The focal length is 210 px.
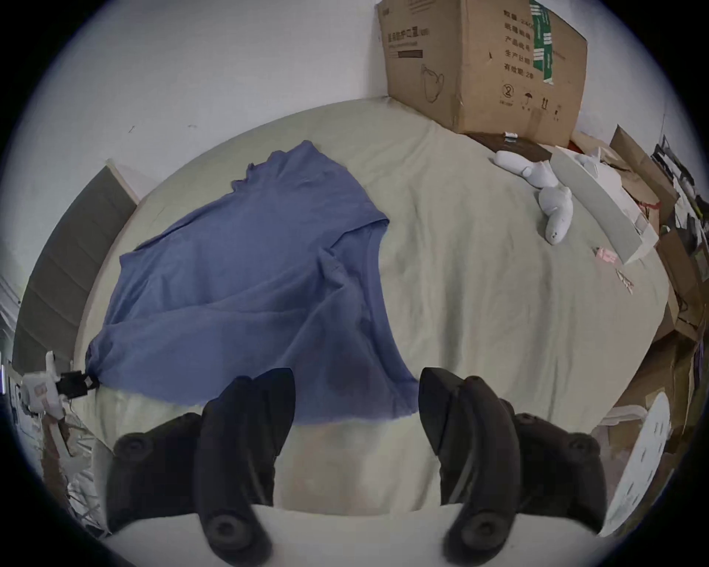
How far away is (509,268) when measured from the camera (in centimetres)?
19.1

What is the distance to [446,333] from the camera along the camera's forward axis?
6.63 inches

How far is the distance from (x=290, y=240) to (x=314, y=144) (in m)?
0.318

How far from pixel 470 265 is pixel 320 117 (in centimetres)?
70.8

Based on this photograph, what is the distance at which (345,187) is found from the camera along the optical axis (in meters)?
0.293

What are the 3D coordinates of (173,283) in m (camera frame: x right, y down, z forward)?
(-0.285, -0.001, 0.251)

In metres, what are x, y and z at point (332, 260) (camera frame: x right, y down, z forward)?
(-0.023, -0.025, 0.220)

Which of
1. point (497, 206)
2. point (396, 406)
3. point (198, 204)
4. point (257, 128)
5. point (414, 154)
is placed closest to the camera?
point (396, 406)

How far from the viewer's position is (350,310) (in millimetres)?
189

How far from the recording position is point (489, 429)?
0.052 metres

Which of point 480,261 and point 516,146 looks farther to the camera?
point 516,146

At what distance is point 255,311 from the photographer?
20.5 centimetres

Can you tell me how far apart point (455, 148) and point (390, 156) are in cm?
15.0

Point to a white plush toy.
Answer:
(553, 207)

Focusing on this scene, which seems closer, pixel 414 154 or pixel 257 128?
pixel 414 154

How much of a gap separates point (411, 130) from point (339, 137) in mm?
173

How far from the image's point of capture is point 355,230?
0.242 m

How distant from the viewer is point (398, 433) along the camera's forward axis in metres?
0.133
